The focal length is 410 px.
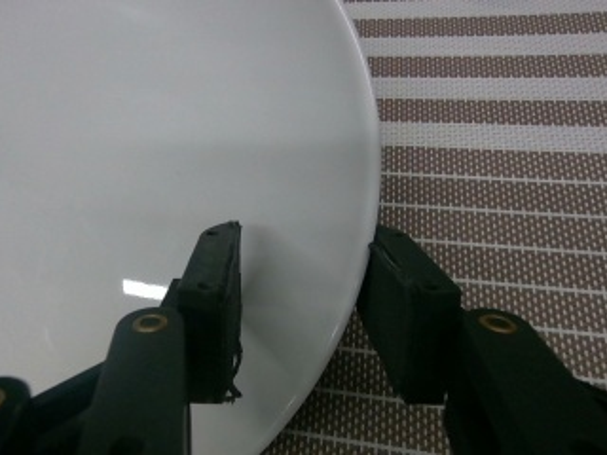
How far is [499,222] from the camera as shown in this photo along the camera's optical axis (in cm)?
14.3

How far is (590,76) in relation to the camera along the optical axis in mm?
164

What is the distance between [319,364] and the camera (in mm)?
84

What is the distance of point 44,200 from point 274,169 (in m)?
0.09

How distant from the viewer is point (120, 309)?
0.11 meters

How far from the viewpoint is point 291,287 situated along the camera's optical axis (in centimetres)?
9.3

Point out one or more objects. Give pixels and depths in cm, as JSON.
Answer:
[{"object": "plate", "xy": [99, 124], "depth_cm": 13.9}, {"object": "placemat", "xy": [530, 143], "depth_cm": 15.5}]

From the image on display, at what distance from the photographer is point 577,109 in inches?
6.25

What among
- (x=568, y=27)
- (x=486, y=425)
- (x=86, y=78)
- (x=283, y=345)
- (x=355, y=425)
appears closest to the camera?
(x=486, y=425)

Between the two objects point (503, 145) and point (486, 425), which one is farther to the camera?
point (503, 145)

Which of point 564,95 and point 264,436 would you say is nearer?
point 264,436

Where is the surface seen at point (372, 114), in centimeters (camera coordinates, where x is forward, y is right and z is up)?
(9.4, 1.5, 2.5)

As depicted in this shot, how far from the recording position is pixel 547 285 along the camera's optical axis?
0.13m

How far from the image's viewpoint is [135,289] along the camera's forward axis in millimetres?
113

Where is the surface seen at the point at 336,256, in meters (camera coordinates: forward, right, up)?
(0.092, 0.007, -0.006)

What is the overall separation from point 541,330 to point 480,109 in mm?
83

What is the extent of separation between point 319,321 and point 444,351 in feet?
0.08

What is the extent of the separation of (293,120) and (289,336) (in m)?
0.05
